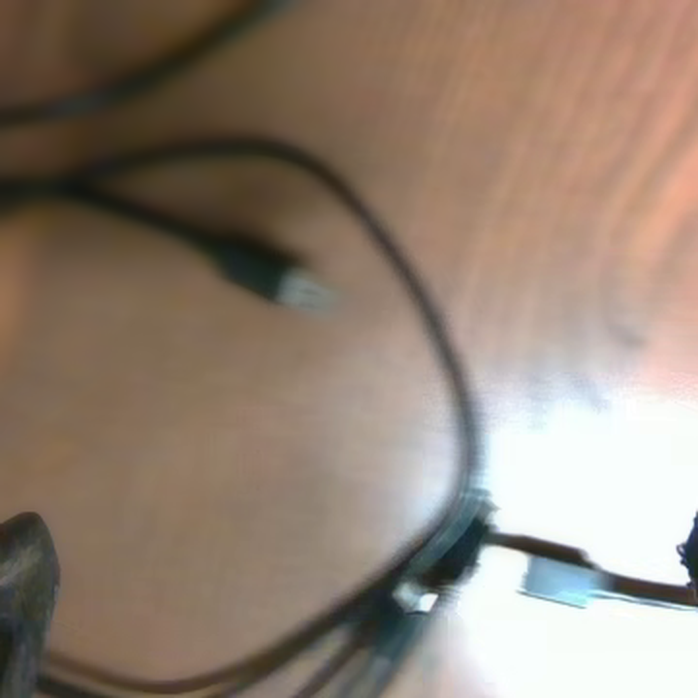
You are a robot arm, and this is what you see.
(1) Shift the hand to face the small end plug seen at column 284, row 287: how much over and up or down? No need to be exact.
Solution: I'd say 0.02 meters left and 0.01 meters up.
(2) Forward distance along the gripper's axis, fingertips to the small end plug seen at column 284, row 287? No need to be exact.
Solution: That'd be 0.11 meters.
